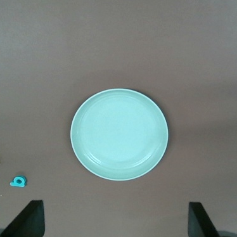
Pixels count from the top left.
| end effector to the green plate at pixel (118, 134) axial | 0.359 metres |
